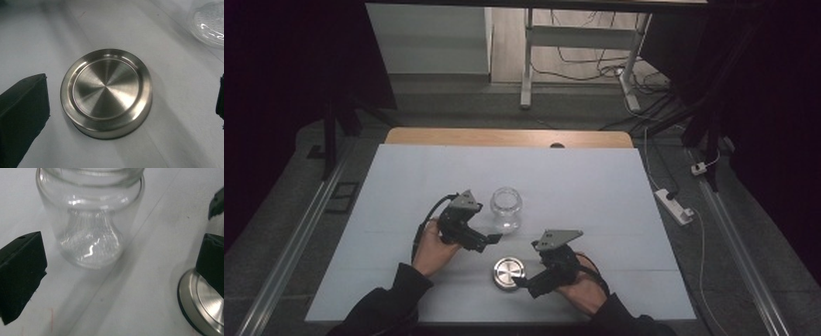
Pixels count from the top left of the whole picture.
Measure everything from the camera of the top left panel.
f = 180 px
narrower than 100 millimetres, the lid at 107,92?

Yes

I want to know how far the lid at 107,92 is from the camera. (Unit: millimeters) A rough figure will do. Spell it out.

One hundred thirty-four millimetres

